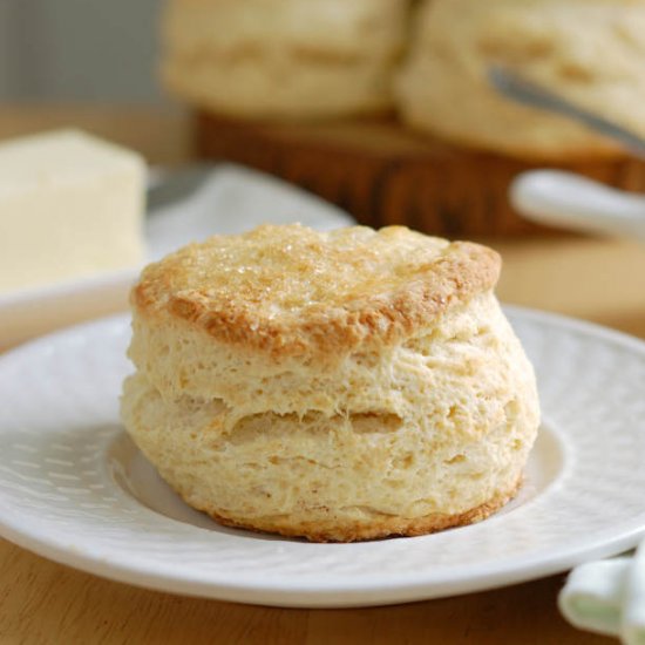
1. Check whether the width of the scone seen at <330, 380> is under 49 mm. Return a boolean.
false
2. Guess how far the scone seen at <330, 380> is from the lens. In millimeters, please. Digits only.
343
